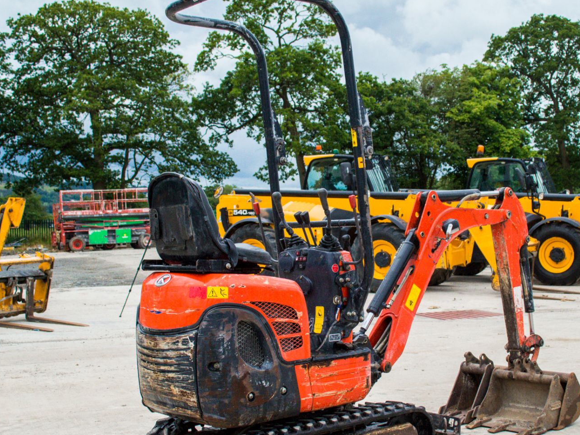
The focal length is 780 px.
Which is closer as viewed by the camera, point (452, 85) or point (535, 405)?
point (535, 405)

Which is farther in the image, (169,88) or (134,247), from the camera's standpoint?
(169,88)

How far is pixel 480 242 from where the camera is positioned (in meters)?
13.0

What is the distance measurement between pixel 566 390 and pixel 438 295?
840 cm

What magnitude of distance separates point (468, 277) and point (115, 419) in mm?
12314

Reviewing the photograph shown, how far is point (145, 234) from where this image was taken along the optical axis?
33.4m

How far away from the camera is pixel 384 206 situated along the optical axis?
15.2 metres

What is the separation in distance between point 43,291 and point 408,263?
8.16 metres

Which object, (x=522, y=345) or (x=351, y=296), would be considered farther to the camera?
(x=522, y=345)

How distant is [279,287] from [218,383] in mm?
622

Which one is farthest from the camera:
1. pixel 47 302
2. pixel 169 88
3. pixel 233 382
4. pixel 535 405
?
pixel 169 88

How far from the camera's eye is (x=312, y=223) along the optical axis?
16.4ft

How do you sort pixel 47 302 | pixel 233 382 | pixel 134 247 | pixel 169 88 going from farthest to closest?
1. pixel 169 88
2. pixel 134 247
3. pixel 47 302
4. pixel 233 382

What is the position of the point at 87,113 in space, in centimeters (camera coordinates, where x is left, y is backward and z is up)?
(1006, -3932, 518)

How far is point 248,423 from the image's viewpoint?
4101 mm

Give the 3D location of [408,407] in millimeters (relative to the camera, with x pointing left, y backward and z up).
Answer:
(-750, -4853, -1201)

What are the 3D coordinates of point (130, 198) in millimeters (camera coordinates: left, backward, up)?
(7283, -35965, 857)

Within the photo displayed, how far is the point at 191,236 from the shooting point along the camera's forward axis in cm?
428

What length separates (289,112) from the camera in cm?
3467

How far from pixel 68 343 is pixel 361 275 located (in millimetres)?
6097

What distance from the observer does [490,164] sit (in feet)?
55.5

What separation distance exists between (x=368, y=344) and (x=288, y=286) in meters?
0.82

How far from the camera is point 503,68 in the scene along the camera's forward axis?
4381 cm
